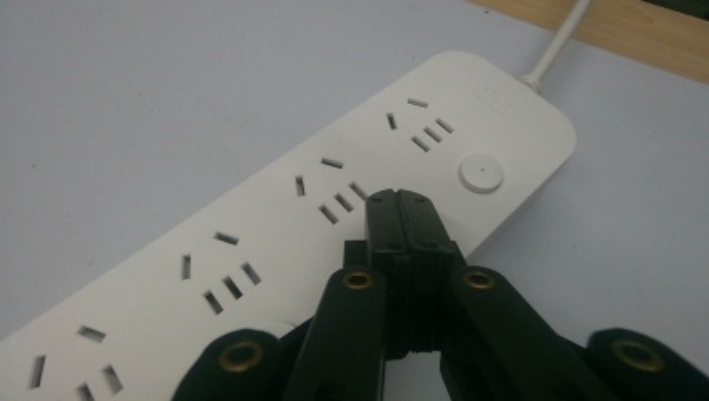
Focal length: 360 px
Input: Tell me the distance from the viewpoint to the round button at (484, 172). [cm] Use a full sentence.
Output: The round button at (484, 172) has a depth from the camera of 12.2 centimeters.
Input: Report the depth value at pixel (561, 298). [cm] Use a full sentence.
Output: Relative to the camera, pixel (561, 298) sits at a depth of 13.6 centimeters.
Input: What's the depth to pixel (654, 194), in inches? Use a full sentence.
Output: In camera coordinates, pixel (654, 194) has a depth of 6.2 inches.
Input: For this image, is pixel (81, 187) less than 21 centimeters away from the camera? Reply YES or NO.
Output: YES.
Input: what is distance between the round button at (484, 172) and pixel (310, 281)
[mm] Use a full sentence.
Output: The Euclidean distance from the round button at (484, 172) to pixel (310, 281) measures 67 millimeters.
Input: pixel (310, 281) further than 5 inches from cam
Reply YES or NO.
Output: NO.
